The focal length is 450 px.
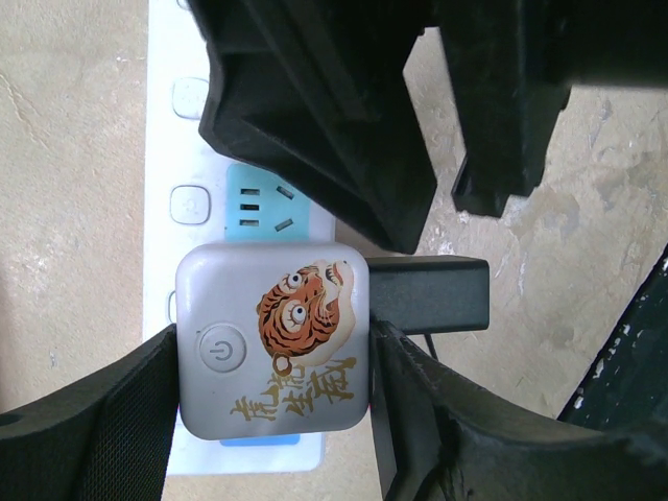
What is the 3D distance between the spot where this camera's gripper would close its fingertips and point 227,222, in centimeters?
5.1

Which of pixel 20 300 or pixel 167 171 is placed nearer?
pixel 167 171

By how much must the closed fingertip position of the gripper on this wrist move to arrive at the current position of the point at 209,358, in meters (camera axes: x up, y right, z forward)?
(-0.005, -0.018, -0.023)

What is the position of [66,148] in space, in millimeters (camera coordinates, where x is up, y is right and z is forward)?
(46, -120, 194)

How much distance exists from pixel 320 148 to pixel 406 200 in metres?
0.024

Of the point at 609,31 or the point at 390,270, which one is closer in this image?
the point at 609,31

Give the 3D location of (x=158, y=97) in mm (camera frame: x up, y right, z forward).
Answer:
(59, -68, 169)

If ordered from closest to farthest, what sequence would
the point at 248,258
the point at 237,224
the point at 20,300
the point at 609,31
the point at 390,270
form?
the point at 609,31
the point at 248,258
the point at 390,270
the point at 237,224
the point at 20,300

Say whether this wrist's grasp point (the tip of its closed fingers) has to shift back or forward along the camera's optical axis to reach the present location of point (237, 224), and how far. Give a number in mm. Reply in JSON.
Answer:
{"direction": "forward", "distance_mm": 27}

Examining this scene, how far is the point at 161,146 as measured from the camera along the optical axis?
17.0 cm

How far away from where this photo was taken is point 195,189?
17.3 cm

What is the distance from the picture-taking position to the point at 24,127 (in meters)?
0.190

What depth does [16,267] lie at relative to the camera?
193mm

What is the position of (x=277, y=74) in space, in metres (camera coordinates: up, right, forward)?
(0.036, -0.012, 0.092)

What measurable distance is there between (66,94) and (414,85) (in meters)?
0.161

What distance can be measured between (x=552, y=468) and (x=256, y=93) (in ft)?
0.297

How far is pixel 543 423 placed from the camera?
0.248 feet

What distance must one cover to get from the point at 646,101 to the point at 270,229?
8.27 inches

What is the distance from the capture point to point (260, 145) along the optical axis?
0.406 feet

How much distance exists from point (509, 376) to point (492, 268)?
58 mm

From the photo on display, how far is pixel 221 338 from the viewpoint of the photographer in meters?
0.124

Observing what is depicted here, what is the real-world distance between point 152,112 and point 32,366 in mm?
131

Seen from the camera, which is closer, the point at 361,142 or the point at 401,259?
the point at 361,142

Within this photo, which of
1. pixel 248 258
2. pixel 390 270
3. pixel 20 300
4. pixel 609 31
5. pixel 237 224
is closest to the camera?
pixel 609 31

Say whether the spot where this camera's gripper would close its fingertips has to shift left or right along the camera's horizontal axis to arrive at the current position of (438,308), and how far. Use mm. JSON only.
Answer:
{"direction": "right", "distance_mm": 52}

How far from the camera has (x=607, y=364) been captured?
0.247 meters

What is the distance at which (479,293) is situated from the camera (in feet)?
0.516
